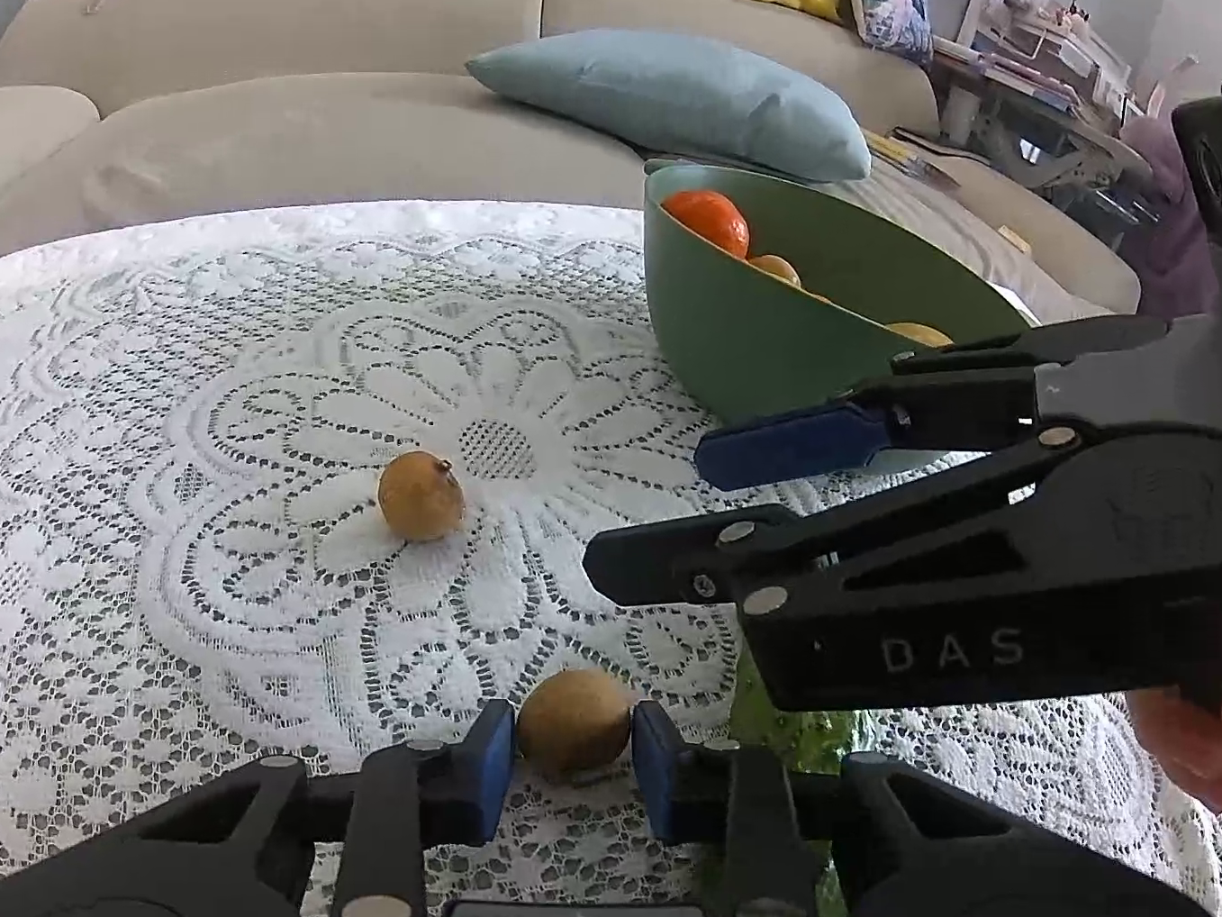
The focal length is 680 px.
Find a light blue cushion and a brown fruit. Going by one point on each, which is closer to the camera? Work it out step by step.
Light blue cushion: at (665, 93), depth ≈ 58.5 cm
Brown fruit: at (420, 495), depth ≈ 19.4 cm
Depths: 19.4 < 58.5
Closer to the camera: brown fruit
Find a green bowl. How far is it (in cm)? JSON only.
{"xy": [750, 345], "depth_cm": 22.8}
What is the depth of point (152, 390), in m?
0.238
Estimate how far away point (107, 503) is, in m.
0.194
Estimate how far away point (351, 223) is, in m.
0.372
